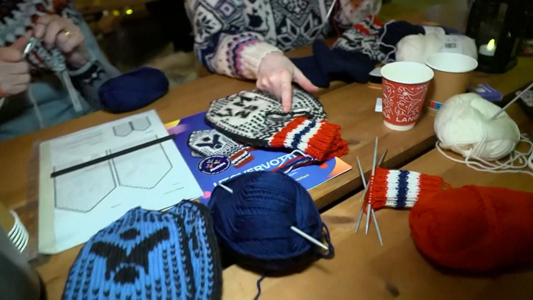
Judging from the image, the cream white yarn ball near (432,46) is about 139 millimeters long.
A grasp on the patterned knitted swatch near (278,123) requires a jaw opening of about 101 millimeters.
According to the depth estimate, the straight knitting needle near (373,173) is 730 millimeters from the camera.
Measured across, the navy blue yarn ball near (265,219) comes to 117 millimeters.
